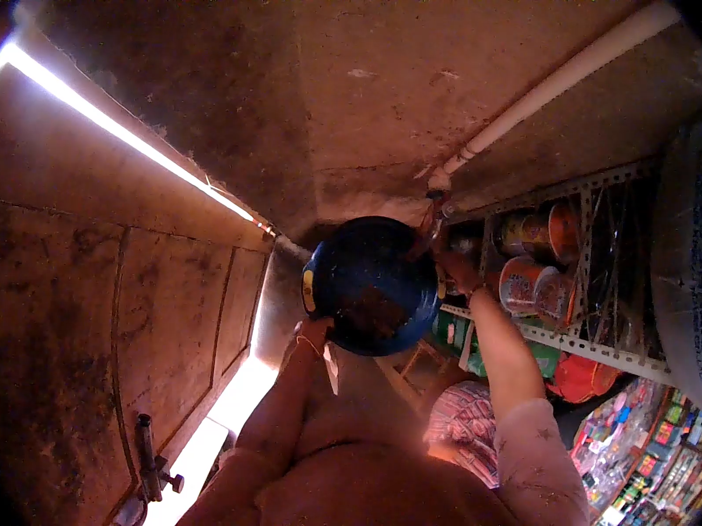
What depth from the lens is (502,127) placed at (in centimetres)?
25.0

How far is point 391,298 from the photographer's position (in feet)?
2.141

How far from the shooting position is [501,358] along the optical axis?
1.078ft

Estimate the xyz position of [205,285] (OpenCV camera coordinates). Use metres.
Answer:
(-0.325, 0.047, 0.538)

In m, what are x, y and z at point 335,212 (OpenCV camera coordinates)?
(-0.051, -0.169, 0.889)

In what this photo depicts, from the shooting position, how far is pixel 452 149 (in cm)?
35.6

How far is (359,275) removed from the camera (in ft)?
2.121

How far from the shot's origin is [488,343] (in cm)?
36.9

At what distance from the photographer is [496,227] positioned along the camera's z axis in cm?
65.1

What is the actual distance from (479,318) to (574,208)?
0.882 ft

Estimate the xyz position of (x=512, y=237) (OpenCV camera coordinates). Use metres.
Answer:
(0.397, -0.067, 0.579)

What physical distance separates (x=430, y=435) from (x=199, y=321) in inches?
30.79

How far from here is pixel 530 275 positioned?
47.0cm

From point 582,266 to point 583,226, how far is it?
0.068 meters

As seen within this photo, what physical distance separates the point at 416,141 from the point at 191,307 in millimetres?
522

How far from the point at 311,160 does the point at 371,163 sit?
0.105 m

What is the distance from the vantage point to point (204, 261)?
0.508 meters
